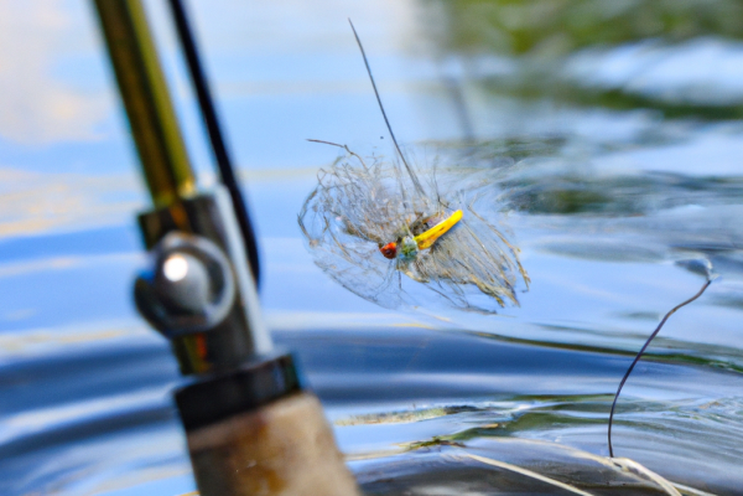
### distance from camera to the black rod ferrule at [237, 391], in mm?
186 millimetres.

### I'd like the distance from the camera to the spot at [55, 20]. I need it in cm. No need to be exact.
28 centimetres.

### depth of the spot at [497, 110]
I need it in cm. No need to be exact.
27 centimetres.

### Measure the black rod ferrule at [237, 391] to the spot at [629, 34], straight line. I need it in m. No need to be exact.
0.15 metres.

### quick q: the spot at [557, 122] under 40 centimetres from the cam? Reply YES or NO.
YES.

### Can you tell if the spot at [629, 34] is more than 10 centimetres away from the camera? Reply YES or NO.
YES.

